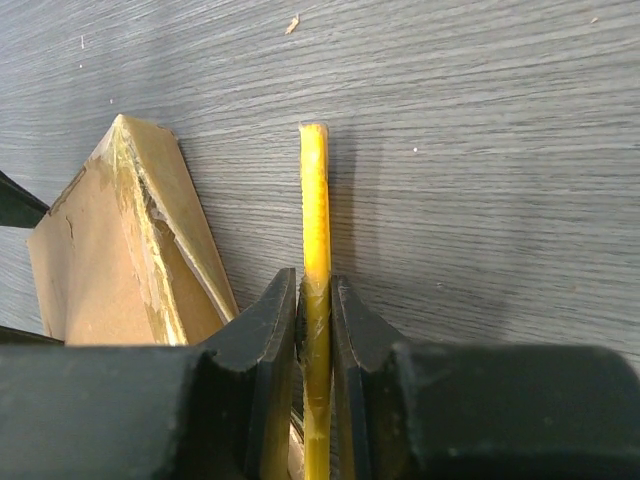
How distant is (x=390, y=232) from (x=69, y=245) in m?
0.184

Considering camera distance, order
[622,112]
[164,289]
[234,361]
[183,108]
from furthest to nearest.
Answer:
[183,108], [164,289], [622,112], [234,361]

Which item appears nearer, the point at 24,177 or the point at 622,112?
the point at 622,112

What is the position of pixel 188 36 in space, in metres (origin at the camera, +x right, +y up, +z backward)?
(-0.074, 0.113, -0.215)

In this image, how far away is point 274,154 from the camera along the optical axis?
0.178 meters

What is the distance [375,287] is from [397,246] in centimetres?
1.8

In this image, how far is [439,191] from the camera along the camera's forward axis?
0.136 metres

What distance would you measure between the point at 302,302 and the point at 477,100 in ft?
0.291

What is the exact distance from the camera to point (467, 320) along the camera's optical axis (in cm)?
12.9

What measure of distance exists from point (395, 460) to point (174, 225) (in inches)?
6.07

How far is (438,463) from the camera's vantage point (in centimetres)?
2.9

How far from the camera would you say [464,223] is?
0.428 feet

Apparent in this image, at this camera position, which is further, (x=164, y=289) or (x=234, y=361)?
(x=164, y=289)

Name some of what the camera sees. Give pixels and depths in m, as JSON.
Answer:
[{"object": "grey counter", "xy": [480, 150], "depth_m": 0.129}]

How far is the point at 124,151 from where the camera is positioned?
0.184 m

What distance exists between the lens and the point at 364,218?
151 mm

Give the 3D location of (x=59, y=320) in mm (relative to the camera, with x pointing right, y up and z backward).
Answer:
(-153, -47, -227)

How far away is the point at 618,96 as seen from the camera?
0.357 feet
